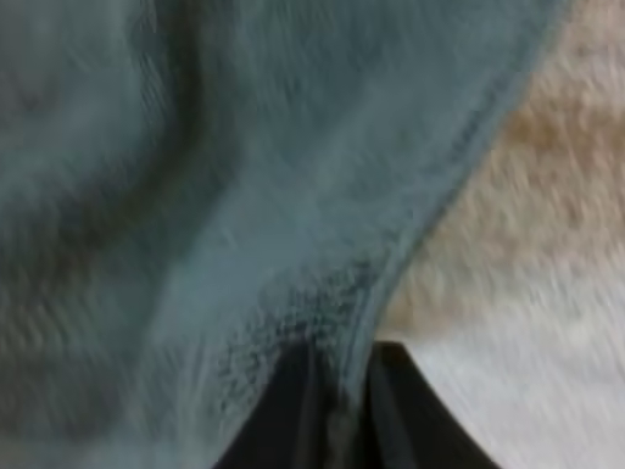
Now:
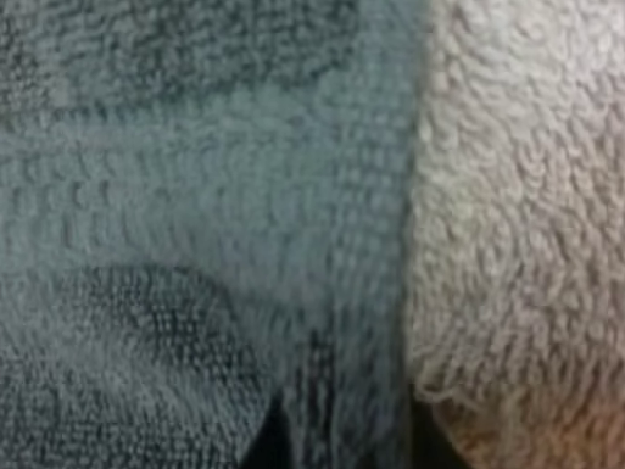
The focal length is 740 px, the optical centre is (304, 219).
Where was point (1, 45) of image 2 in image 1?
out of view
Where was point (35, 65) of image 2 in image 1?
out of view
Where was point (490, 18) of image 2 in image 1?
out of view
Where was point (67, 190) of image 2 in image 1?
out of view
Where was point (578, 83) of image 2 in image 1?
out of view
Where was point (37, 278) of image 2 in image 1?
out of view
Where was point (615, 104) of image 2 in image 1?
out of view
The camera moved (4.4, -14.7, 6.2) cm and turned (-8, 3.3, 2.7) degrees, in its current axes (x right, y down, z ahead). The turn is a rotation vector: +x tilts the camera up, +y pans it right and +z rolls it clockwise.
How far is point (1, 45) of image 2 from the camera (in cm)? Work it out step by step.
In image 1: out of view, so can't triangulate
Depth ~ 14.4 cm
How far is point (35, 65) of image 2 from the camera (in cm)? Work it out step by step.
In image 1: out of view, so can't triangulate
Depth ~ 14.1 cm
